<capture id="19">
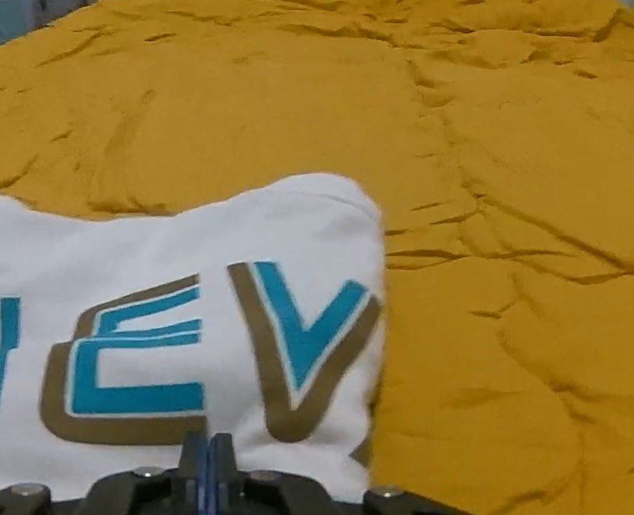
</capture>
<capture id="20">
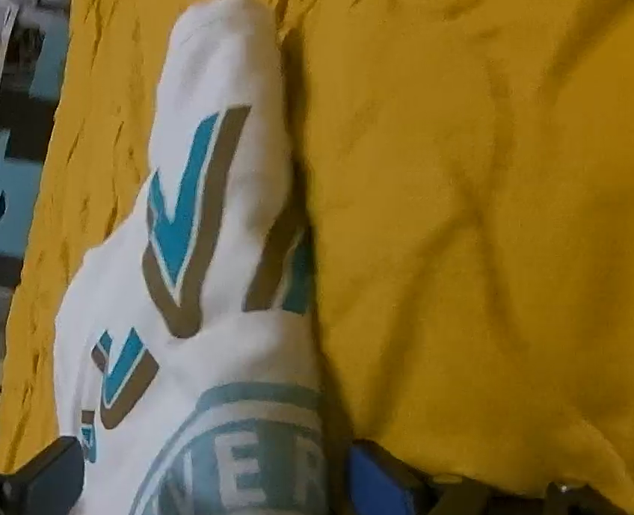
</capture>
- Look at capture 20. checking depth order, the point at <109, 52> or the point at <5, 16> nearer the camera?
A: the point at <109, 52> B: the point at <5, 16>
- A: the point at <109, 52>
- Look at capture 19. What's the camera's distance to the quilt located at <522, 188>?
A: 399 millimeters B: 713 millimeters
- A: 399 millimeters
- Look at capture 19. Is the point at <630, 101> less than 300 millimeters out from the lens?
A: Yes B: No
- B: No
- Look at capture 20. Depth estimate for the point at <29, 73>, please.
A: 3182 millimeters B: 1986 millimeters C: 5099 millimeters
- B: 1986 millimeters
